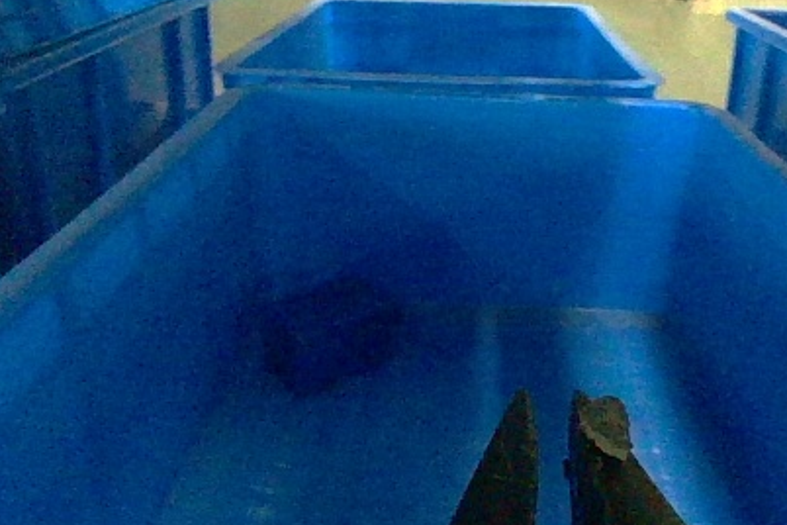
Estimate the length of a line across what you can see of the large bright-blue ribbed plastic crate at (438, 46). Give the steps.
Real span ≈ 31.6 cm
Opposite edges: (254, 41), (631, 52)
Apparent span = sqrt((631 - 254)^2 + (52 - 41)^2) = 377 px
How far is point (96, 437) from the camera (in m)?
0.29
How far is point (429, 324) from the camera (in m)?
0.55
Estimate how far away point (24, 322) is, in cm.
24.5
